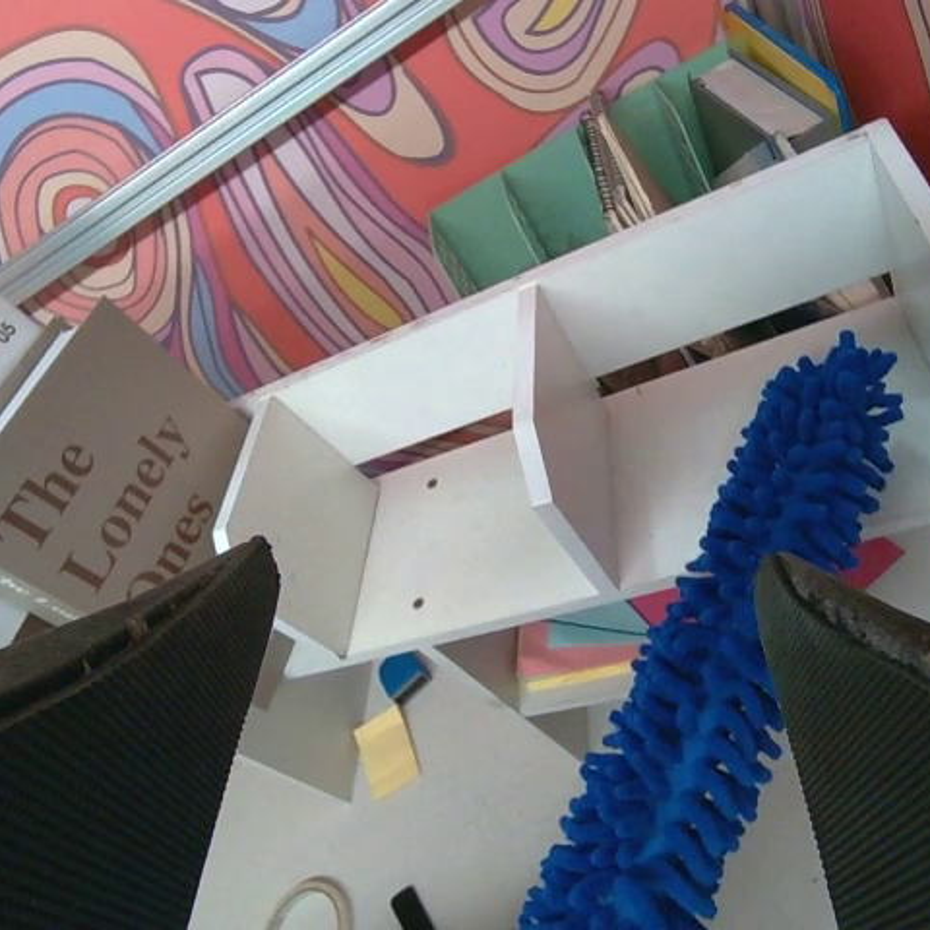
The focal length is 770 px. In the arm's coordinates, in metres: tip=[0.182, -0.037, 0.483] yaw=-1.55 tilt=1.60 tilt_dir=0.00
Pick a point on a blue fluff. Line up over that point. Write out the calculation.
Blue fluff: pixel (665, 808)
Where the gripper would land: (794, 867)
Error right in the picture: about -0.035 m
Error up in the picture: about 0.014 m
Picture right, in the arm's axes = (cos(yaw), sin(yaw)) = (cos(-1.55), sin(-1.55)) = (0.021, -1.000)
Picture up, in the arm's axes = (-sin(yaw), cos(yaw)) = (1.000, 0.021)
Move = error right * picture right + error up * picture up = -0.035 * (0.021, -1.000) + 0.014 * (1.000, 0.021) = (0.013, 0.035) m
Goal = tip + move = (0.182, -0.037) + (0.013, 0.035) = (0.195, -0.002) m
Distance to move = sqrt(0.013^2 + 0.035^2) = 0.037 m
Lined up to begin with (within 0.02 m)? 0.037 >= 0.02, so no
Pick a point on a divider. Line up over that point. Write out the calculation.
Divider: pixel (299, 495)
Where the gripper would land: (794, 867)
Error right in the picture: about -0.242 m
Error up in the picture: about 0.229 m
Picture right, in the arm's axes = (cos(yaw), sin(yaw)) = (cos(-1.55), sin(-1.55)) = (0.021, -1.000)
Picture up, in the arm's axes = (-sin(yaw), cos(yaw)) = (1.000, 0.021)
Move = error right * picture right + error up * picture up = -0.242 * (0.021, -1.000) + 0.229 * (1.000, 0.021) = (0.224, 0.247) m
Goal = tip + move = (0.182, -0.037) + (0.224, 0.247) = (0.406, 0.210) m
Distance to move = sqrt(0.224^2 + 0.247^2) = 0.333 m
Lined up to begin with (within 0.02 m)? 0.333 >= 0.02, so no
